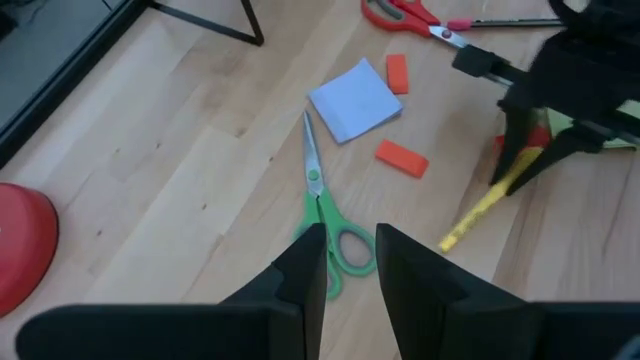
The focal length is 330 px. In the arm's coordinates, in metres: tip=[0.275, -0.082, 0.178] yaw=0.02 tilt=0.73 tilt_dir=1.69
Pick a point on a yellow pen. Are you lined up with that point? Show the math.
Yellow pen: pixel (496, 193)
Where the gripper would land if it went straight down: (354, 283)
Gap right in the image ≈ 0.130 m
Gap up in the image ≈ 0.075 m
Image right, in the arm's axes = (cos(yaw), sin(yaw)) = (cos(0.02), sin(0.02)) = (1.000, 0.020)
Image up, in the arm's axes = (-sin(yaw), cos(yaw)) = (-0.020, 1.000)
Move = gap right × image right + gap up × image up = 0.130 × (1.000, 0.020) + 0.075 × (-0.020, 1.000) = (0.129, 0.078) m
Goal = tip + move = (0.275, -0.082) + (0.129, 0.078) = (0.404, -0.004) m
Length of the move = √(0.129² + 0.078²) = 0.151 m
Lined up (within 0.02 m)? 0.151 ≥ 0.02, so no
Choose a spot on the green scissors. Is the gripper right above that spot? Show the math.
Green scissors: pixel (321, 209)
Where the gripper would land if it went straight down: (354, 283)
Gap right in the image ≈ -0.030 m
Gap up in the image ≈ 0.069 m
Image right, in the arm's axes = (cos(yaw), sin(yaw)) = (cos(0.02), sin(0.02)) = (1.000, 0.020)
Image up, in the arm's axes = (-sin(yaw), cos(yaw)) = (-0.020, 1.000)
Move = gap right × image right + gap up × image up = -0.030 × (1.000, 0.020) + 0.069 × (-0.020, 1.000) = (-0.031, 0.068) m
Goal = tip + move = (0.275, -0.082) + (-0.031, 0.068) = (0.244, -0.014) m
Length of the move = √((-0.031)² + 0.068²) = 0.075 m
Lined up (within 0.02 m)? 0.075 ≥ 0.02, so no
